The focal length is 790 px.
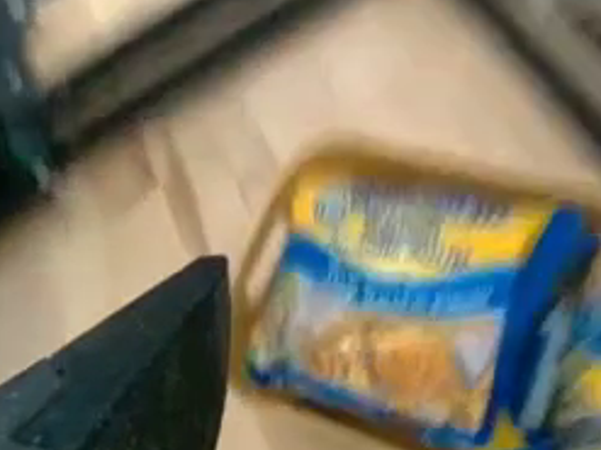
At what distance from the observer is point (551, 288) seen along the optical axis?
1.034 feet

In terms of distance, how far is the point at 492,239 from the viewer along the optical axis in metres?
0.33

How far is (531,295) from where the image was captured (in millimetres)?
312

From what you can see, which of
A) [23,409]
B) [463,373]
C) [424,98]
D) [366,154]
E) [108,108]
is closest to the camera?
[23,409]

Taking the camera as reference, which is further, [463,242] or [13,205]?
[13,205]

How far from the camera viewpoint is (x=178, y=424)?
8.3 centimetres

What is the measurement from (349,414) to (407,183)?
0.382 ft

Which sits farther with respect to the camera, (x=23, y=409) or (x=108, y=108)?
(x=108, y=108)

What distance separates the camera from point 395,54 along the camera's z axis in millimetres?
502

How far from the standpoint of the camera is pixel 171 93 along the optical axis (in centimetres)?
56.0

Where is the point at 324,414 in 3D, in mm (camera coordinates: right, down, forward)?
(12, 92, 394)

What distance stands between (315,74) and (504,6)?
13.0 cm

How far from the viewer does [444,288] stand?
1.059 ft

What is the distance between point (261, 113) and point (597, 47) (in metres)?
0.21

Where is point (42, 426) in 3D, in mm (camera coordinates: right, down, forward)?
(-20, 16, 64)

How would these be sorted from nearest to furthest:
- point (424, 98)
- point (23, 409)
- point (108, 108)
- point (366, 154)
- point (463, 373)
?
point (23, 409)
point (463, 373)
point (366, 154)
point (424, 98)
point (108, 108)

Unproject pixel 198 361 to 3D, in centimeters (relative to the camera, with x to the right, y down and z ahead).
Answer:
(-1.1, 1.5, 8.8)

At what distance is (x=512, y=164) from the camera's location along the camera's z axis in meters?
0.44

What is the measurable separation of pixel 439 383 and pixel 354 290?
5.3 cm

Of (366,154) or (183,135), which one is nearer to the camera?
(366,154)

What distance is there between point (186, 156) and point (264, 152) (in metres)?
0.06

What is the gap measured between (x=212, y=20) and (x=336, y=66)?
0.10 meters

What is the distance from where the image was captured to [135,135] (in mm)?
557
